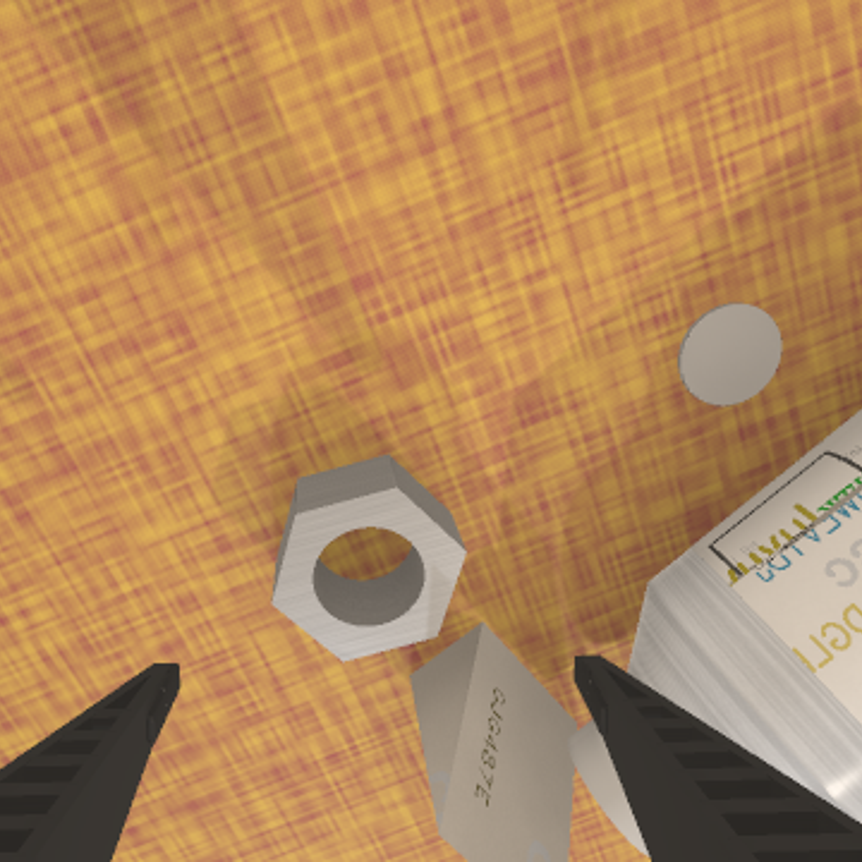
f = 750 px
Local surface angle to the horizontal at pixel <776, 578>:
71°
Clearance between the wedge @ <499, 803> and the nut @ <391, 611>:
0.017 m
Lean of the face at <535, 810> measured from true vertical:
26°
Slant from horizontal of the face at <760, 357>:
0°
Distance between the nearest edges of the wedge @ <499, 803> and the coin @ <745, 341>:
0.077 m
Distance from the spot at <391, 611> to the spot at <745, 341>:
0.103 m
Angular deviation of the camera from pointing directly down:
21°
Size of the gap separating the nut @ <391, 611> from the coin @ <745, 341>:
0.063 m
